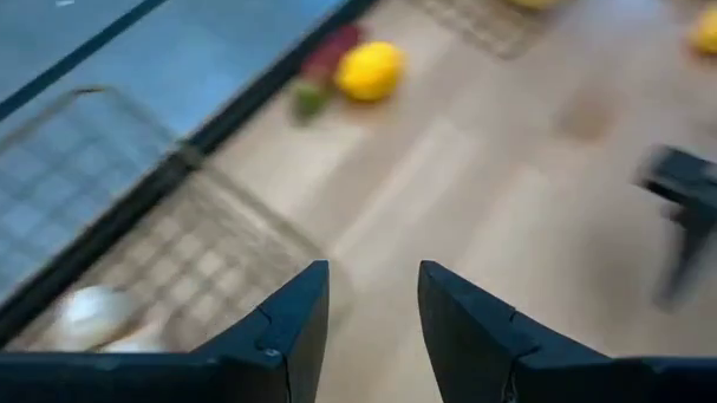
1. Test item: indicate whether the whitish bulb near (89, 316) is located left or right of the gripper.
Left.
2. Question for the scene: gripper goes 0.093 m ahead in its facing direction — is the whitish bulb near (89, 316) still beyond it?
Yes.
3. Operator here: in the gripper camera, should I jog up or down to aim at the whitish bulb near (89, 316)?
Down.
